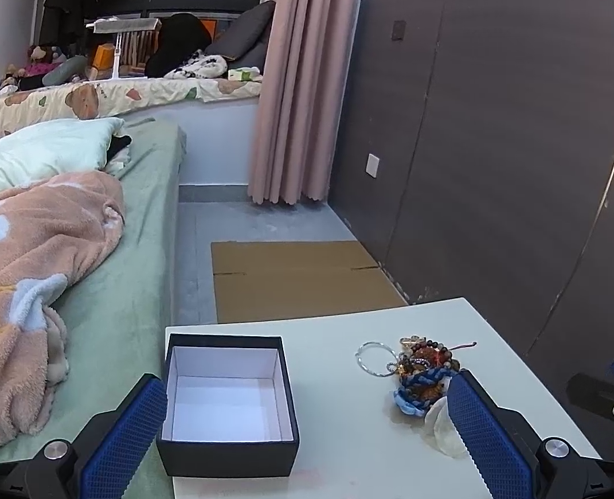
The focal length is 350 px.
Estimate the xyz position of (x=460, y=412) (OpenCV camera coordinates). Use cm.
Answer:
(5.0, 5.2, 9.8)

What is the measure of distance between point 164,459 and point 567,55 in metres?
1.04

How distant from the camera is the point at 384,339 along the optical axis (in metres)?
0.43

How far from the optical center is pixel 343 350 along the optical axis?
40.2 centimetres

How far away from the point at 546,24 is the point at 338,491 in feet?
3.46

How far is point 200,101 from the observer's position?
159.2cm

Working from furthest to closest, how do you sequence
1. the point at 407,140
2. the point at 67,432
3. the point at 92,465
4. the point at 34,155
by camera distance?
the point at 407,140, the point at 34,155, the point at 67,432, the point at 92,465

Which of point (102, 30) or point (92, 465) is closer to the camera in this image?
point (92, 465)

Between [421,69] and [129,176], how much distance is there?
1.06m

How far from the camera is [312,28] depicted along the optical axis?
1413 mm

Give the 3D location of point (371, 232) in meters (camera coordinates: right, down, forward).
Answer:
(0.289, -0.077, 1.561)

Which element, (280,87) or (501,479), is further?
(280,87)

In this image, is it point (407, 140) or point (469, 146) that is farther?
point (407, 140)

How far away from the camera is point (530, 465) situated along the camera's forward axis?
5.9cm

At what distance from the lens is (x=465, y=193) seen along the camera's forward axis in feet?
3.25

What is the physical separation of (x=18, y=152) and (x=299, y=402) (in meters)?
0.89

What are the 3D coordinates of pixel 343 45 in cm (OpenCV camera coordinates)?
(17.6, -100.6, 151.9)

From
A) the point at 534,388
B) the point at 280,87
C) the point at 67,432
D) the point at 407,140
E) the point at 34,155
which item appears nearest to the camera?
the point at 67,432

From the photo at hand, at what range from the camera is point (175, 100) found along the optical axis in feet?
5.06

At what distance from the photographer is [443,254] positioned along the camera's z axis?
43.09 inches

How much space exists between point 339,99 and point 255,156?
512 mm

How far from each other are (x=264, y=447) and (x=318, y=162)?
1696 millimetres

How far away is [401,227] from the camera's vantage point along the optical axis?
1328mm
